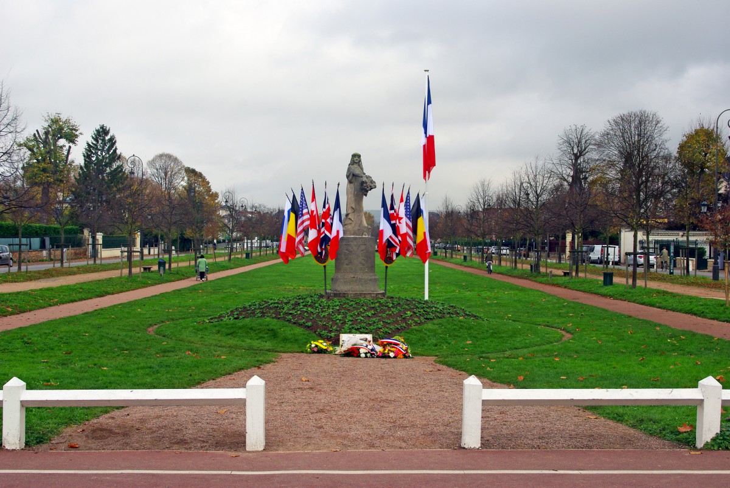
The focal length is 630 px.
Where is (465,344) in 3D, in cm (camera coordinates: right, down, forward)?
(244, 245, 1542)

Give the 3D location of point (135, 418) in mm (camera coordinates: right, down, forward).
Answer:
(-3052, 2327, 8414)

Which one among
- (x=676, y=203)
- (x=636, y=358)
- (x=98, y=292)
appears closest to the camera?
(x=636, y=358)

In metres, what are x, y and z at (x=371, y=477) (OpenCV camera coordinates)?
(0.06, 2.16, 5.81)

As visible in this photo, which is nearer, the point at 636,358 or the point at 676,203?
the point at 636,358

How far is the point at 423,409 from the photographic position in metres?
9.00

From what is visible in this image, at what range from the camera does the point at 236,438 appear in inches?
291

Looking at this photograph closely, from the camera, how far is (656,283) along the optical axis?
110 feet

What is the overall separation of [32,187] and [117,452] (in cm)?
3725

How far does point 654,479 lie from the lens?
5828 millimetres

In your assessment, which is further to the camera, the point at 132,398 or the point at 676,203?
the point at 676,203

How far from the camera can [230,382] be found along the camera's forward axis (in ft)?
34.9

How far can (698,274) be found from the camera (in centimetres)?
3994

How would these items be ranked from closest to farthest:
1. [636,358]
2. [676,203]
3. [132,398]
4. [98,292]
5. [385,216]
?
[132,398]
[636,358]
[385,216]
[98,292]
[676,203]

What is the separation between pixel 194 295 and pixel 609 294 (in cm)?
1816

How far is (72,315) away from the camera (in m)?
19.2

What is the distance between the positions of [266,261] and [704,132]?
44.2m

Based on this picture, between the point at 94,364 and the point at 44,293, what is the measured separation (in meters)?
14.1

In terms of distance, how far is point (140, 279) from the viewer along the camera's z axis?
3300 centimetres

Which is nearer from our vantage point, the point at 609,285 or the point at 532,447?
the point at 532,447

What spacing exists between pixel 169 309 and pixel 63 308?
11.3 feet

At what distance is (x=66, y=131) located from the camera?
6744 centimetres

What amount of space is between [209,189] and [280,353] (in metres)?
68.1
